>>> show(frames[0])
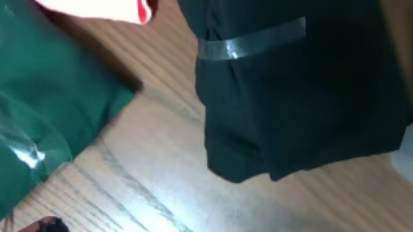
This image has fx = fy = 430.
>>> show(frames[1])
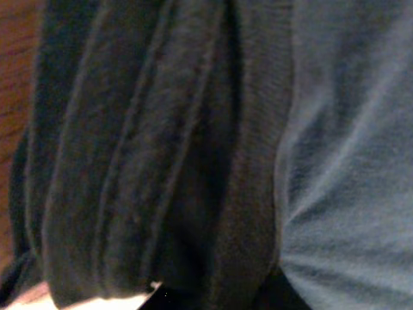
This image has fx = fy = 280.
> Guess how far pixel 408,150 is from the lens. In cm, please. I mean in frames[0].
27.9 centimetres
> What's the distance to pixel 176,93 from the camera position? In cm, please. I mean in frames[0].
32.0 centimetres
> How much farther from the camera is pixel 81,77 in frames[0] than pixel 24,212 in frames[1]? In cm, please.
21.7 centimetres
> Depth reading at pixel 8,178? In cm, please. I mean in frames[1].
7.4 centimetres
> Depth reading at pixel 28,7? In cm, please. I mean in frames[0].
30.3 centimetres
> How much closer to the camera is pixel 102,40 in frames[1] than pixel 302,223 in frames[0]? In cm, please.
23.9 centimetres
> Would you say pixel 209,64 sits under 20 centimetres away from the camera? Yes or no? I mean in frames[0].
No
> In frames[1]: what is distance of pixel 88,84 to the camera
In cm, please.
7.0 centimetres
